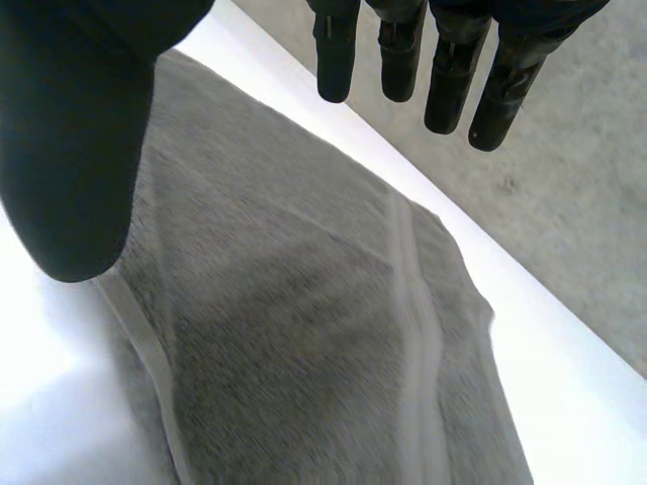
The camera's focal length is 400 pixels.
- Estimate the real-world distance between the spot at pixel (643, 330) and the spot at pixel (564, 139).
A: 0.136 m
B: 0.269 m
C: 0.191 m
- B
- What's the depth to the spot at pixel (461, 176)?
A: 0.302 m
B: 0.622 m
C: 0.147 m
- B
- Let me know the depth of the spot at pixel (616, 363).
A: 0.775 m
B: 0.508 m
- B
- What distance separates the spot at pixel (612, 230) from the camera?
A: 0.266 m
B: 1.000 m
C: 0.516 m
- C
- If you measured straight from the spot at pixel (616, 363) to the spot at pixel (612, 230) with a ruler, what would you get?
A: 0.480 m
B: 0.286 m
C: 0.171 m
- C
- Hey, which is nearer the camera, the spot at pixel (571, 176) or the spot at pixel (355, 128)?
A: the spot at pixel (355, 128)
B: the spot at pixel (571, 176)
- B
- Along the viewing direction, how far away is the spot at pixel (643, 330)?
A: 0.511 m
B: 0.261 m
- A
